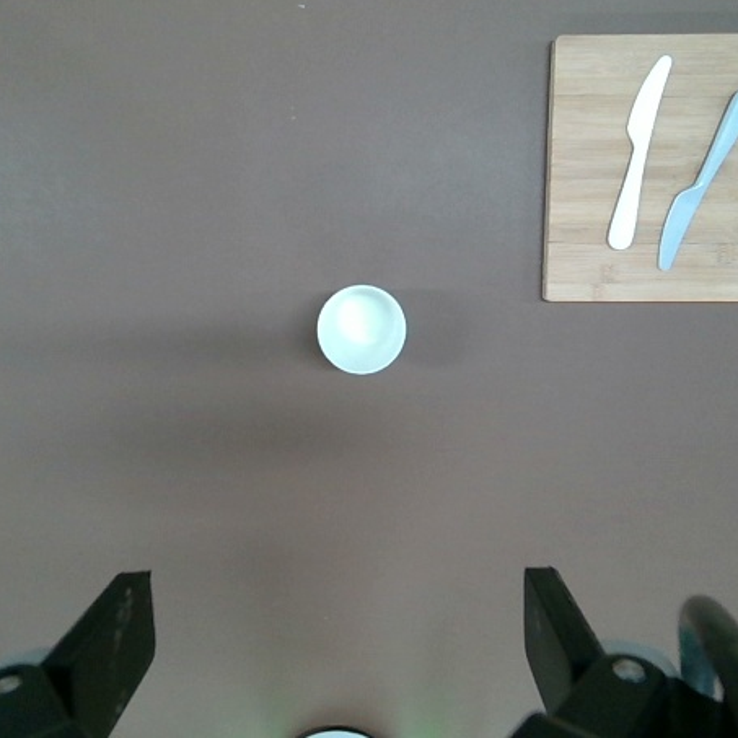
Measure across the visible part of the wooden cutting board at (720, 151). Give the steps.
Physical size ≈ 24.0 cm
Edge pixels: (720, 35), (720, 300)
Apparent size = 300 - 35 = 265 px
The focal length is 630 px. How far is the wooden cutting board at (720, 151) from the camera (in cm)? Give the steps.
Distance from the camera = focal length × physical size / apparent size = 630 × 24.0 / 265 = 57.1 cm
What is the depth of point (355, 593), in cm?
67.2
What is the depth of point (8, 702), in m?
0.099
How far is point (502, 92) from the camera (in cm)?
58.2
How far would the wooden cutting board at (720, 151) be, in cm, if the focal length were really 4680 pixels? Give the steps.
Distance from the camera = focal length × physical size / apparent size = 4680 × 24.0 / 265 = 423.8 cm
